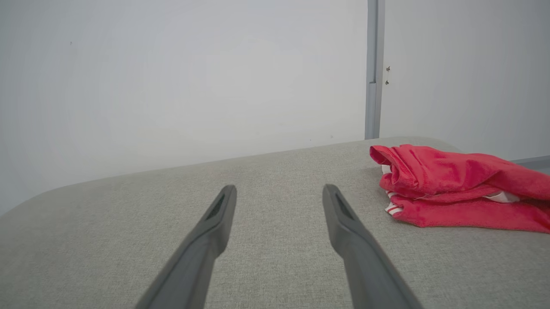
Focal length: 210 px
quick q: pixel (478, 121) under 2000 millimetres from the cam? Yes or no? Yes.
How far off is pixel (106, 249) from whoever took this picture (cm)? Approximately 29 centimetres.
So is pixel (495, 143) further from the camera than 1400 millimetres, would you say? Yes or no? No.
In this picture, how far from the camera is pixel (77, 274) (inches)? Approximately 10 inches.
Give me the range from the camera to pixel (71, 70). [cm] Approximately 58 centimetres.
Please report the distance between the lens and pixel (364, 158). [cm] Approximately 40 centimetres.
